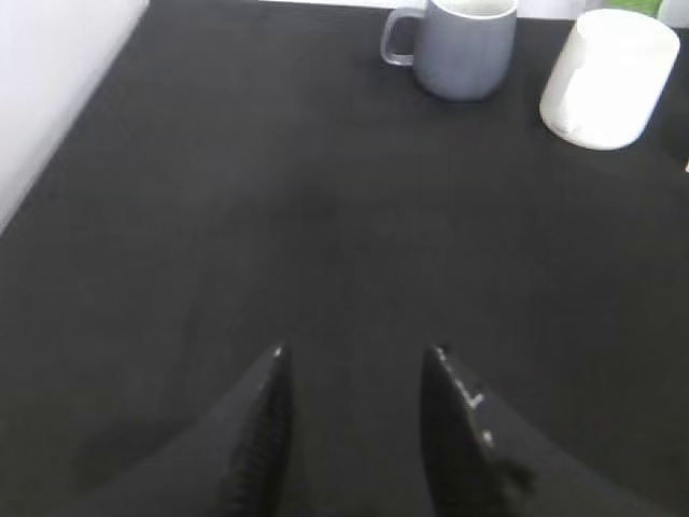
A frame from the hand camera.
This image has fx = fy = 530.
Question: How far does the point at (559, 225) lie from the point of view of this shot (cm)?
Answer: 39.3 cm

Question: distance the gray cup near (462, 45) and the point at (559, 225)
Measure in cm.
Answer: 17.9 cm

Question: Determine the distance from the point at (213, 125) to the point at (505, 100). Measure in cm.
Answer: 26.9 cm

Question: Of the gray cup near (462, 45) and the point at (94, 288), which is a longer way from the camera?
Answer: The gray cup near (462, 45)

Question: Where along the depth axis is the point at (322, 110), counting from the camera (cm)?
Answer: 47.9 cm

